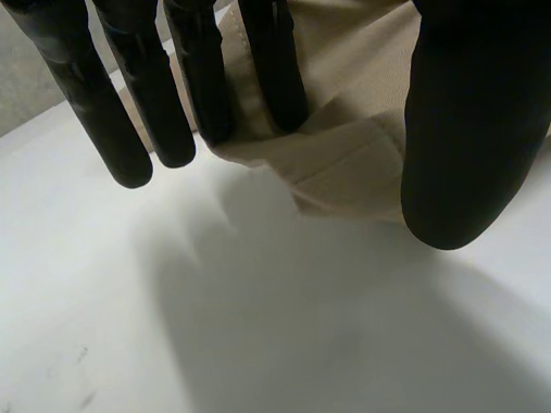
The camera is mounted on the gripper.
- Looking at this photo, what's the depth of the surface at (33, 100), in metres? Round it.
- Around 0.62 m.
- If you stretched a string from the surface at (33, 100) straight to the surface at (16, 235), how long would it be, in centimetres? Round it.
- Around 41 cm.
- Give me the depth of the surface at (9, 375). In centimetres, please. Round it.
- Roughly 17 cm.
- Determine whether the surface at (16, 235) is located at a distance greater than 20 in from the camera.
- No
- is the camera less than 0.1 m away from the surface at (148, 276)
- No
